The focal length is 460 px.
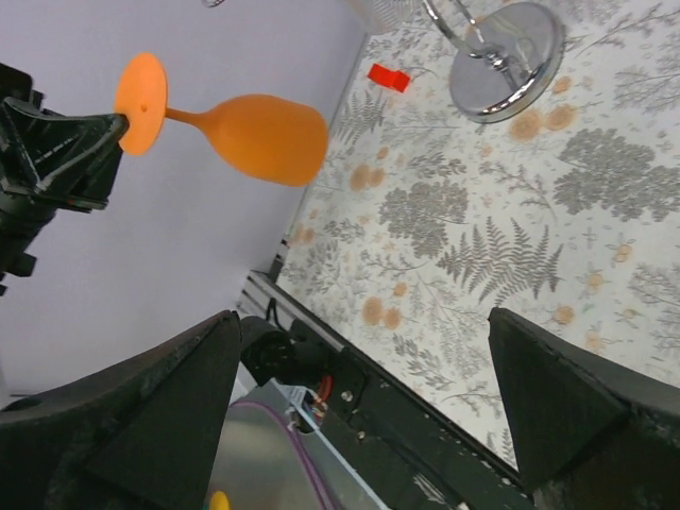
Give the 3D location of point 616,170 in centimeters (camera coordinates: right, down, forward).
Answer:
(26.4, -8.0, 42.1)

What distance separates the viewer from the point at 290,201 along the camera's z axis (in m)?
0.916

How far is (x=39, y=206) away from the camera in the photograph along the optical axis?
0.403m

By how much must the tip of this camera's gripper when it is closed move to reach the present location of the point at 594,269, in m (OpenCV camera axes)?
(0.231, -0.007, 0.267)

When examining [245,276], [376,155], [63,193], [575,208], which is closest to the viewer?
[63,193]

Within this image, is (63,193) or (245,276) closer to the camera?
(63,193)

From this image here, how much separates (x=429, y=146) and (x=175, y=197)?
448 millimetres

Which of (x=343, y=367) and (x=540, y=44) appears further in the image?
(x=343, y=367)

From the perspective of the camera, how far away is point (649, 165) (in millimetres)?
399

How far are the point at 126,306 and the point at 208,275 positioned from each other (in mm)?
149

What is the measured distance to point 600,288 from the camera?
0.407 m

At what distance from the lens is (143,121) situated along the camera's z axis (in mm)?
342

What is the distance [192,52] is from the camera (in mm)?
749

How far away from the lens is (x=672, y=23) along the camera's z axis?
0.413 m

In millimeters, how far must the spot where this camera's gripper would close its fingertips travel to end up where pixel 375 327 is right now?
478

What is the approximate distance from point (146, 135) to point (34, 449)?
320mm

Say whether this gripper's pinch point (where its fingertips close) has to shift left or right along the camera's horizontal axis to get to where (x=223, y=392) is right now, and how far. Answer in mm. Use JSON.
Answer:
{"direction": "left", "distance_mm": 41}

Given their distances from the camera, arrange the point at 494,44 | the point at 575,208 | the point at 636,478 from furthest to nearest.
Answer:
the point at 494,44 > the point at 575,208 > the point at 636,478

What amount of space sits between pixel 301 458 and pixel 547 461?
0.628 m

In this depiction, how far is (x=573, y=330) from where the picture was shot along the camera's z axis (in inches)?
16.43

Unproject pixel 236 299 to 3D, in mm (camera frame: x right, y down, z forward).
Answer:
(-207, 89, 940)

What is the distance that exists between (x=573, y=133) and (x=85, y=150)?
0.454 metres

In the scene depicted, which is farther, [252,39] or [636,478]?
[252,39]

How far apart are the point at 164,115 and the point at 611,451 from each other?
1.090 ft

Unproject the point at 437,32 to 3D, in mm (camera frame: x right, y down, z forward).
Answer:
(143, -326, 666)

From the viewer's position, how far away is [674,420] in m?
0.056

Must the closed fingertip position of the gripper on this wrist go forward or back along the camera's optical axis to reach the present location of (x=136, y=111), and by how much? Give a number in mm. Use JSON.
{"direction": "forward", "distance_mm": 200}
